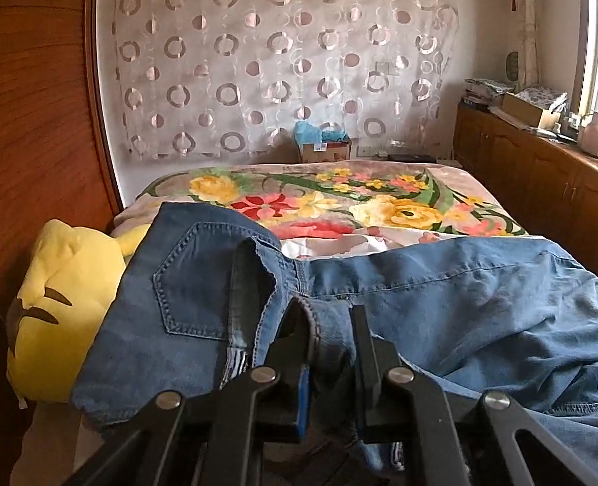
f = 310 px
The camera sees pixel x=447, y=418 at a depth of 0.2 feet.
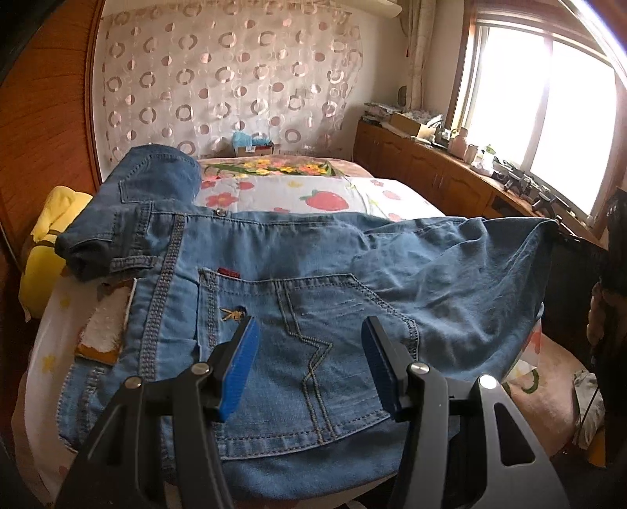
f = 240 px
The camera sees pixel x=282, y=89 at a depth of 5.4 feet.
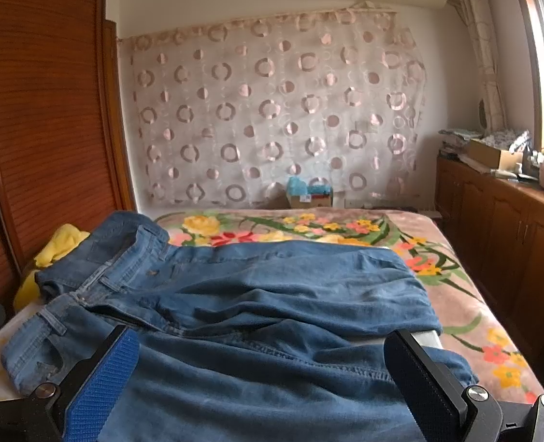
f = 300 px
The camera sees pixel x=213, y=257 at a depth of 1.8 feet.
